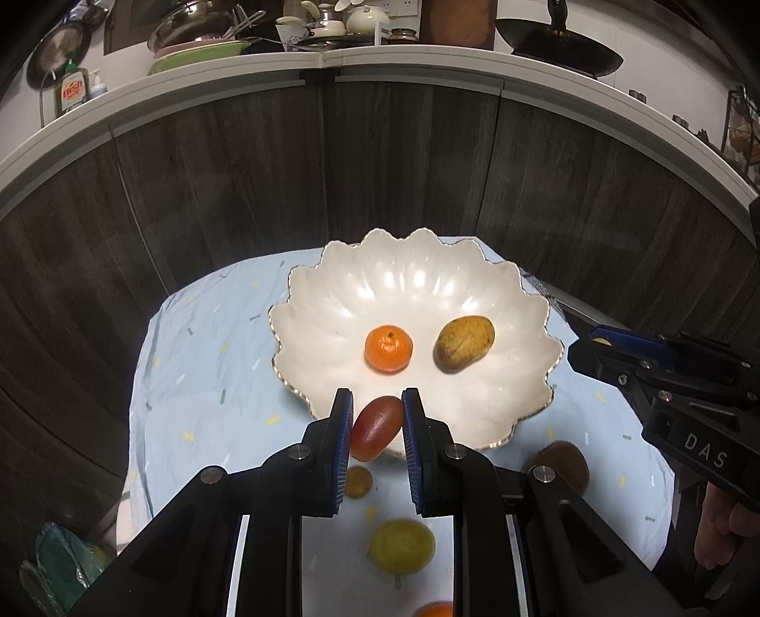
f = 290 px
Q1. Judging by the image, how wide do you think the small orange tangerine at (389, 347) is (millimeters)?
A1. 46

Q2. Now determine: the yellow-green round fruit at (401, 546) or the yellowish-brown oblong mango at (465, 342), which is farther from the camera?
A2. yellowish-brown oblong mango

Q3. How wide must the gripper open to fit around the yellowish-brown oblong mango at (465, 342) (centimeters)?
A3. 4.9

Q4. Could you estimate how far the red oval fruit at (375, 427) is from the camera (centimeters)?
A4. 10.5

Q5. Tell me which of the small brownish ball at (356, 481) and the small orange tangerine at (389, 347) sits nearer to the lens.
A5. small brownish ball

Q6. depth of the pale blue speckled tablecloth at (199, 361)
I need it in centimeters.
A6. 28.8

